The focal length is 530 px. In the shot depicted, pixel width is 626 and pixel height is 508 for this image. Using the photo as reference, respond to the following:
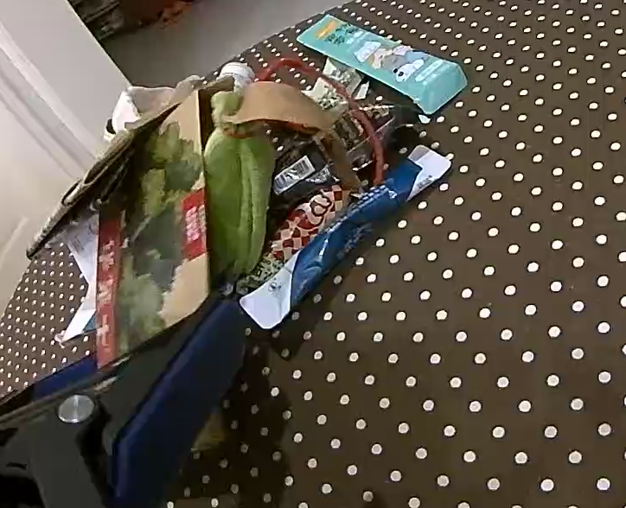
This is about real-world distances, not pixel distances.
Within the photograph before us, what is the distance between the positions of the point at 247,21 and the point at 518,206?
8.392 feet

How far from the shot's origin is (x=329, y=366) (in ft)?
0.680

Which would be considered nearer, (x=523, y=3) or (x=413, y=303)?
(x=413, y=303)

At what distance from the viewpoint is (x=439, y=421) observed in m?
0.171

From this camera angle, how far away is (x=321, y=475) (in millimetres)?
184

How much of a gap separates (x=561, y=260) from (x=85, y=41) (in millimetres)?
1947

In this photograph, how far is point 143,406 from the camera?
0.287 ft

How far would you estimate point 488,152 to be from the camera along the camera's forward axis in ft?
0.729

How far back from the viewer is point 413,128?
0.827 feet

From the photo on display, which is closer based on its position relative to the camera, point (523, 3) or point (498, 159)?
point (498, 159)

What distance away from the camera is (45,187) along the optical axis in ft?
5.504

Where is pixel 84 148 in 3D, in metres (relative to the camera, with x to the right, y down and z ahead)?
(-0.796, -0.315, 1.690)

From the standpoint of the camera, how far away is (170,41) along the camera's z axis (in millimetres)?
2925

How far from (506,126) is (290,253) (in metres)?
0.112

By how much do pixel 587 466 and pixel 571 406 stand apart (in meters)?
0.021

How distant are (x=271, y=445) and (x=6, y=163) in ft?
5.716

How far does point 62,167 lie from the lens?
1714 mm

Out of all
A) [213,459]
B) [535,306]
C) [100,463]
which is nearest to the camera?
[100,463]

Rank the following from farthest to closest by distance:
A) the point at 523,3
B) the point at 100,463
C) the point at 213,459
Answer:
the point at 523,3, the point at 213,459, the point at 100,463

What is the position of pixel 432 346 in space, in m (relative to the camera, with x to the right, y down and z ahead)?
(0.042, 0.034, 0.188)

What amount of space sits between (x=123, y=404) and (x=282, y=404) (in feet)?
0.422

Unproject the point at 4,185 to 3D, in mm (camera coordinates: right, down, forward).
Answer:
(-1056, -167, 1582)

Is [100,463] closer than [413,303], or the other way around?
[100,463]
